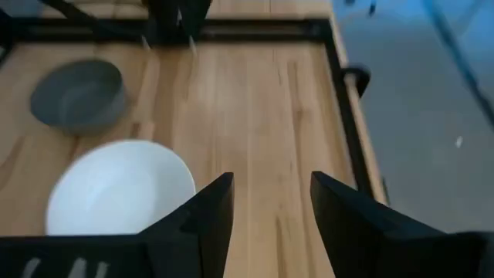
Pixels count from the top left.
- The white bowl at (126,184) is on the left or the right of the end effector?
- To center on the white bowl, the arm must translate left.
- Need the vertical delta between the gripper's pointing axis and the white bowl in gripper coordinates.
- For the arm to point straight at the white bowl, its up/down shift in the gripper's own frame is 14.5 centimeters down.
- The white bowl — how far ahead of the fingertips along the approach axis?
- Moving straight along its axis, the tool tip reaches the level of the white bowl after 23.8 centimeters.
